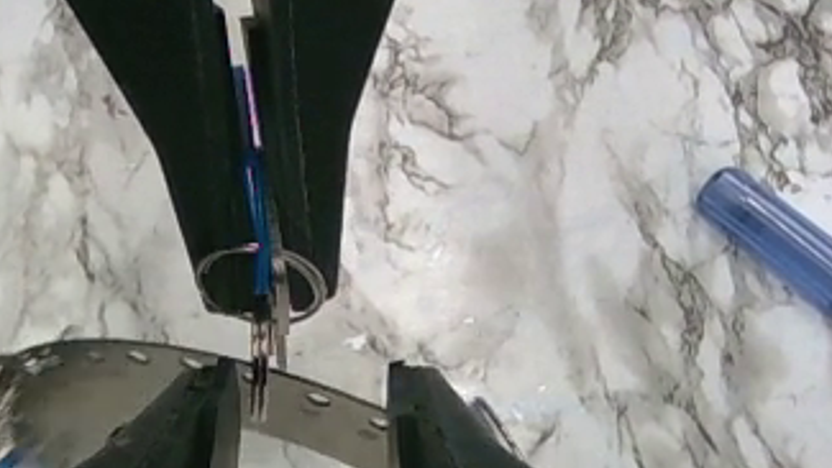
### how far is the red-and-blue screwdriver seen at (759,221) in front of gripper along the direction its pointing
0.178 metres

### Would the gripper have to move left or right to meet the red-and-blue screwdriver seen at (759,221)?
right

